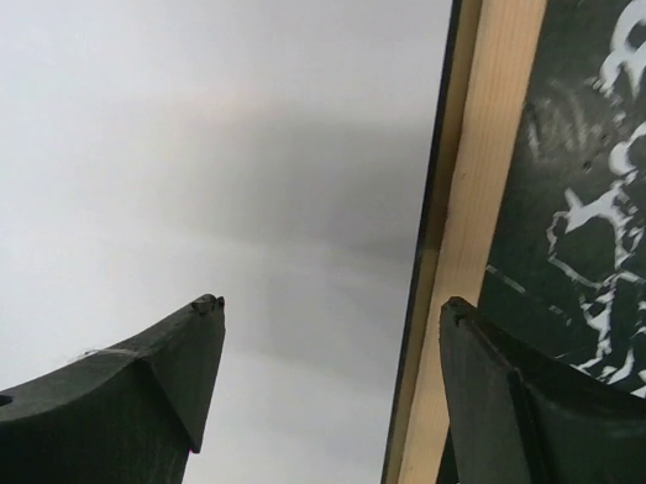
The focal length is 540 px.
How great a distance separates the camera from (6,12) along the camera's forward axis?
0.17 meters

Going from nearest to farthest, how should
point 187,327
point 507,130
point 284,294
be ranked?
point 187,327 < point 507,130 < point 284,294

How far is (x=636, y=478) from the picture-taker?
0.05 m

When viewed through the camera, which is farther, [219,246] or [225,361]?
[225,361]

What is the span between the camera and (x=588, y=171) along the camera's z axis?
159 mm

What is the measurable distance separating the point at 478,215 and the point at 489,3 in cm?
5.7

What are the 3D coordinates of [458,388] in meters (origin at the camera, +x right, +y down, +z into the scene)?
(0.031, 0.033, 0.120)

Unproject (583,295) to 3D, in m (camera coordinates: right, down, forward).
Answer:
(0.090, 0.019, 0.179)

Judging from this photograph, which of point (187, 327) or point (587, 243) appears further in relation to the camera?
point (587, 243)

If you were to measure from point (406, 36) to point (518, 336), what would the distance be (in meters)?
0.11

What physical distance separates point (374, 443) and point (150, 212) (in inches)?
4.95

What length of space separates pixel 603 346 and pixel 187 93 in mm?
169

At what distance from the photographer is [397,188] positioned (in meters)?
0.17

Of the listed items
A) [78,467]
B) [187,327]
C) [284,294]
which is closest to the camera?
[78,467]

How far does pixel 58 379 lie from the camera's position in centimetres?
9.0

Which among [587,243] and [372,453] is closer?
[587,243]

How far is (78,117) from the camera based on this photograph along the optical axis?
188 mm

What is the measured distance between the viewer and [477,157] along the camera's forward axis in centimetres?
14.5

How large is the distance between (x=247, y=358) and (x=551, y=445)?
0.528ft

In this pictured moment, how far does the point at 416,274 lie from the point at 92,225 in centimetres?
12.4

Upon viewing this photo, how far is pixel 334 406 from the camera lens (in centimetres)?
21.3

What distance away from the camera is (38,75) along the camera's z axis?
0.18m

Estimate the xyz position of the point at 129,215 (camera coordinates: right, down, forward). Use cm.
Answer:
(-7.1, -1.0, 20.2)
